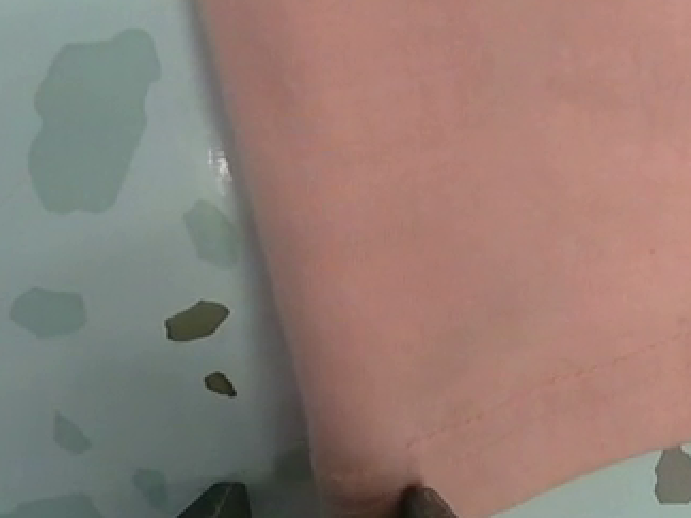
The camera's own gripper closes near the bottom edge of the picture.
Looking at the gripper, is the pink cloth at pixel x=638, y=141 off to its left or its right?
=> Right.
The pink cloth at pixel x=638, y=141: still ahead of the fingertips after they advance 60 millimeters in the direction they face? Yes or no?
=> No.
